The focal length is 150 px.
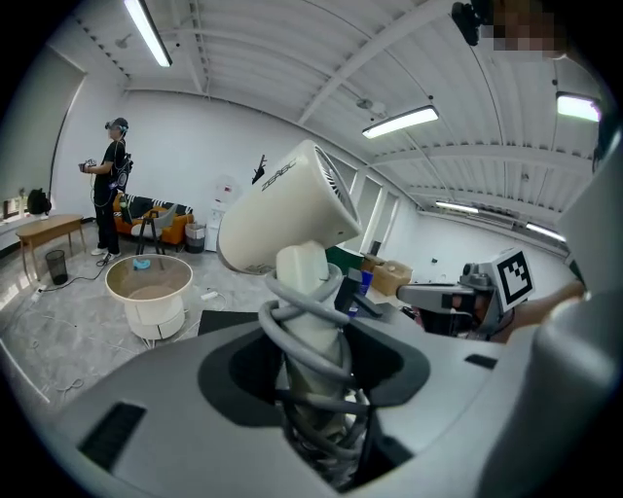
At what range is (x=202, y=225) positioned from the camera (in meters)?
2.178

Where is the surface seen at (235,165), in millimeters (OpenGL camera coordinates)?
(-1293, 1404, -2115)

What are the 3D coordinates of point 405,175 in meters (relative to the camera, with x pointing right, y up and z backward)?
(2.339, 1.849, -3.101)

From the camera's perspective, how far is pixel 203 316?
0.277 m

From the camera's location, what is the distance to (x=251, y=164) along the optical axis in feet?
7.303

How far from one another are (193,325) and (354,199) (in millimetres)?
3634

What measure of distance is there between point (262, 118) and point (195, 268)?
8.718 ft

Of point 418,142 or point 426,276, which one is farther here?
point 426,276

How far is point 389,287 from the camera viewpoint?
269.4 cm

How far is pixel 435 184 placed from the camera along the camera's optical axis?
2781 millimetres

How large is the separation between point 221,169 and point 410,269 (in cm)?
417.2

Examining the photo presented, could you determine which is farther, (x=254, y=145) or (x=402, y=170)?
(x=402, y=170)

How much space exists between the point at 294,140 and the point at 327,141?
0.740 meters

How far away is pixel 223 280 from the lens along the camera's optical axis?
1.589 metres

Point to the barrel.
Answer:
(293, 209)

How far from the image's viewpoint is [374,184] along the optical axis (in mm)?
3521

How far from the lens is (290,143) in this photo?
7.791ft

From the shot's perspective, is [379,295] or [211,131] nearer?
[211,131]
